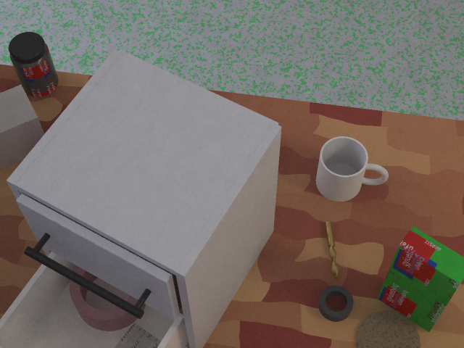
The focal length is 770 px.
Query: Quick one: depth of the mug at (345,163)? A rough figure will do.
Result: 1261 millimeters.
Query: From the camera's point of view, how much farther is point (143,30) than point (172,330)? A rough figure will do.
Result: 1554 millimeters.
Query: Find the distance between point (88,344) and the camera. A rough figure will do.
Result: 1103 millimeters.
